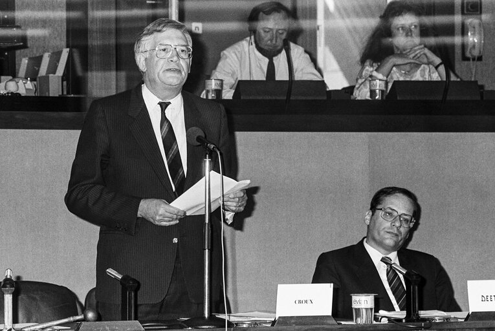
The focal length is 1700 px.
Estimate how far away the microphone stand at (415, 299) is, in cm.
453.7
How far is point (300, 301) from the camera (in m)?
4.164
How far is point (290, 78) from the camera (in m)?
7.539
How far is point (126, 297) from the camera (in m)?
4.102
